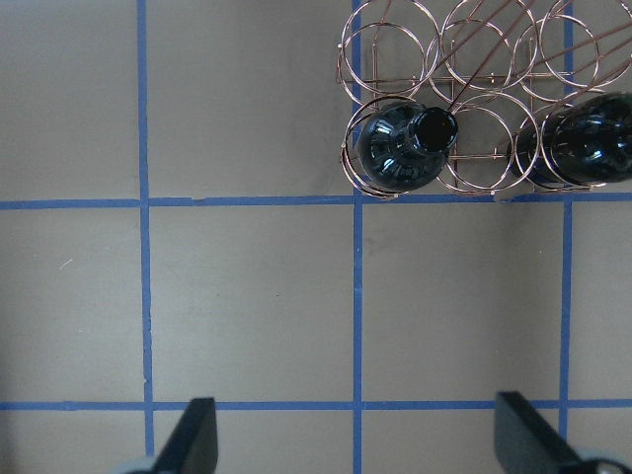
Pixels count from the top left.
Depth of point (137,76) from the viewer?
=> ~51.6 cm
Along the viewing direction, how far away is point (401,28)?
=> ~48.9 cm
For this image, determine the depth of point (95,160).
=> ~52.2 cm
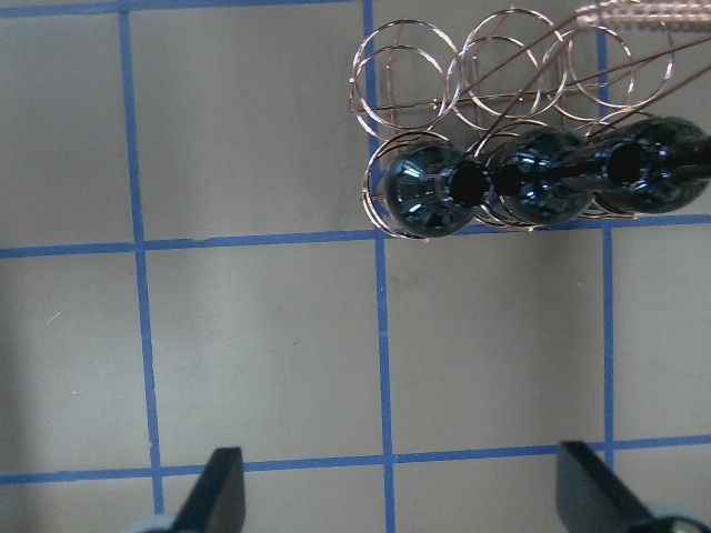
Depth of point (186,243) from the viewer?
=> ~52.3 cm
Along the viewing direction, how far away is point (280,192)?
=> ~52.2 cm
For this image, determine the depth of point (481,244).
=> ~53.3 cm
